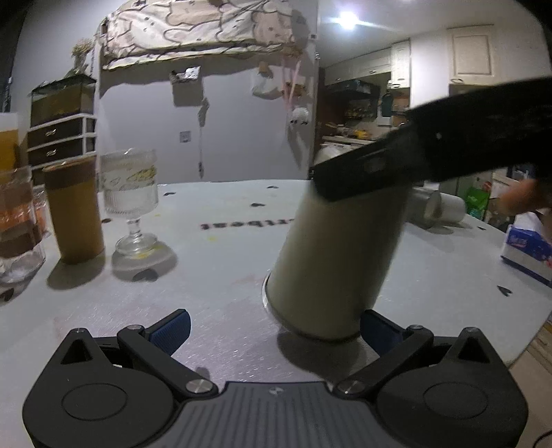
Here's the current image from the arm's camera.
If you measured from the camera, would the cup at (333, 265) or the table at (224, 241) be closer?

The cup.

How far does point (289, 337) lie from the point of view of this shot? A rough figure will do. Don't use digits.

Eighteen centimetres.

depth from camera for point (379, 87)
A rough figure will do. Don't use digits.

Two hundred fifty-five centimetres.

Which one's nearer, point (159, 232) or point (232, 153)?

Point (159, 232).

What depth does the camera see point (158, 358) at? A rough figure will do. Don't use digits.

Seven centimetres.

